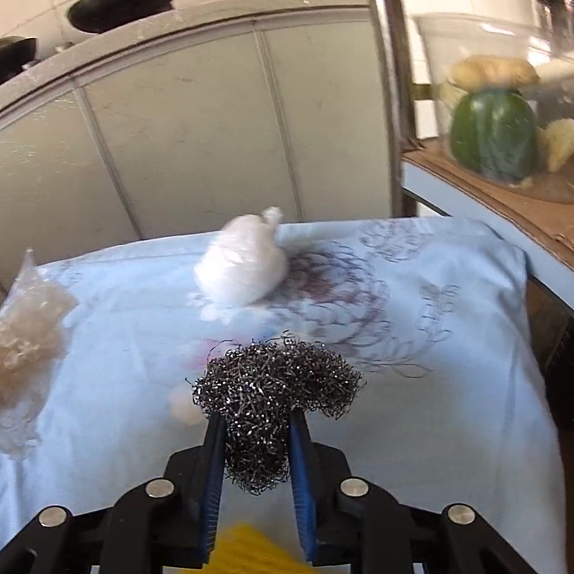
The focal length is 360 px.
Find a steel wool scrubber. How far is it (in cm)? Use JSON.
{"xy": [278, 387], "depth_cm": 11.8}
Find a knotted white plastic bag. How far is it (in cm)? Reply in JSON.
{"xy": [243, 266], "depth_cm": 23.2}
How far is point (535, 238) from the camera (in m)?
0.206
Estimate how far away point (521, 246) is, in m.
0.227
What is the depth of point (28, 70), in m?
0.456
